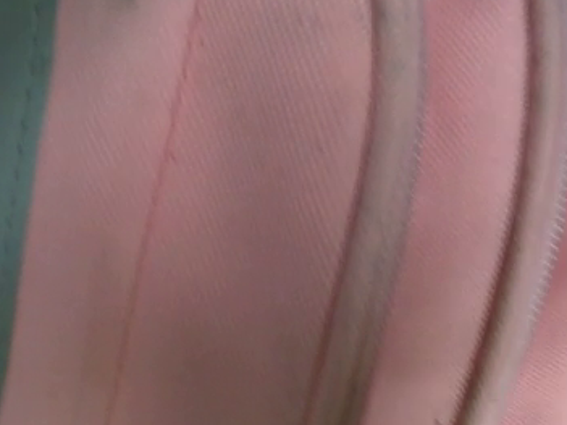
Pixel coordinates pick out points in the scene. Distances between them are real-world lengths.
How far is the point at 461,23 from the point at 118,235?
66mm

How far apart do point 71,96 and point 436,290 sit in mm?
68

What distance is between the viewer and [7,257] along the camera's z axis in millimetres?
105

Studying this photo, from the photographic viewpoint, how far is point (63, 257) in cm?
10.6

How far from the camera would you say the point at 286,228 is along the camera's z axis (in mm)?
104

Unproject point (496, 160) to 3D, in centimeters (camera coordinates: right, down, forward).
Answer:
(3.6, -0.9, 10.6)

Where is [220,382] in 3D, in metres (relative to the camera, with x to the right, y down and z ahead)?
(-0.011, 0.030, 0.111)

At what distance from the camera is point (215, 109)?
102 millimetres

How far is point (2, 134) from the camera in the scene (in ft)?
0.331

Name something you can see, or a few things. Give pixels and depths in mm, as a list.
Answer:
- bag (251, 180): 103 mm

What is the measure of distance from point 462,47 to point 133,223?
0.200 feet

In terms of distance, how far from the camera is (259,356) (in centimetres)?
10.9

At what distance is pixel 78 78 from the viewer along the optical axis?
0.098 metres

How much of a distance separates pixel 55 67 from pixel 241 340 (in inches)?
2.10

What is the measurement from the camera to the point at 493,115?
105 millimetres
